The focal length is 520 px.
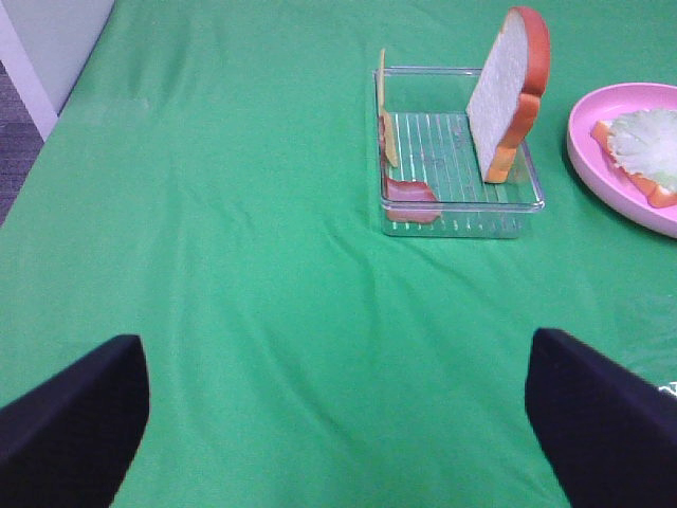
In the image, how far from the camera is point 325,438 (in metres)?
0.350

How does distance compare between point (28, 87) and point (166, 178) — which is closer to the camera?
point (166, 178)

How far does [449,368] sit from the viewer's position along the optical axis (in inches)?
15.11

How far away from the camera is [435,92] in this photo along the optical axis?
0.566 meters

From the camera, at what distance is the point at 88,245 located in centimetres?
44.8

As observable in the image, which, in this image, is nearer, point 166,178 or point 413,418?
point 413,418

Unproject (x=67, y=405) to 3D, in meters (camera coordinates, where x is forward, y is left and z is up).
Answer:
(0.087, 0.045, -0.029)

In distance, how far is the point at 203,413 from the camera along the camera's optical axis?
359 mm

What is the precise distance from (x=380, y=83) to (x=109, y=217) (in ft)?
0.953

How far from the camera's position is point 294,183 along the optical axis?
1.640 feet

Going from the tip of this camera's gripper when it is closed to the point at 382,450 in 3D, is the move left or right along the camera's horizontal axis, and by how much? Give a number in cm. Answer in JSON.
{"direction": "right", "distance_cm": 3.0}

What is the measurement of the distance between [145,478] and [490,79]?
436 mm

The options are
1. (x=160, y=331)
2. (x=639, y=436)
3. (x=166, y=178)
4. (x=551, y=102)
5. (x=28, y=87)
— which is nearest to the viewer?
(x=639, y=436)

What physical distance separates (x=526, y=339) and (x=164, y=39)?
0.539 m

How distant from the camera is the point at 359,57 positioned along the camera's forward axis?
2.088 ft

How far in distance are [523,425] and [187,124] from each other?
421 millimetres

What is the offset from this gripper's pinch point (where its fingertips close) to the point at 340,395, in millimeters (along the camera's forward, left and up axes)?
(248, -3, -84)

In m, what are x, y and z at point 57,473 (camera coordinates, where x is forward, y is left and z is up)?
(0.084, 0.045, -0.039)

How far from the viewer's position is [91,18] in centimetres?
63.0

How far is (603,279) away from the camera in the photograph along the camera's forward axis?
0.437 meters

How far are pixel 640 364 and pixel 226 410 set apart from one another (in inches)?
11.90

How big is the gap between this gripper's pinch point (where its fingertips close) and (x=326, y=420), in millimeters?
257

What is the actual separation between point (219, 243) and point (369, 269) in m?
0.132

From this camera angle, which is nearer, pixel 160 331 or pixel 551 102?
pixel 160 331

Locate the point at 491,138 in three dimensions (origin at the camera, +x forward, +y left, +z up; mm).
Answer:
(487, -144, 86)

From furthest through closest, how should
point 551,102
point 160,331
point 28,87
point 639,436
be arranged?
point 551,102 > point 28,87 > point 160,331 > point 639,436

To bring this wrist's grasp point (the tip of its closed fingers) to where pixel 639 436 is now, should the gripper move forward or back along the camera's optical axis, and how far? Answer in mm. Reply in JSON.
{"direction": "back", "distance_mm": 39}
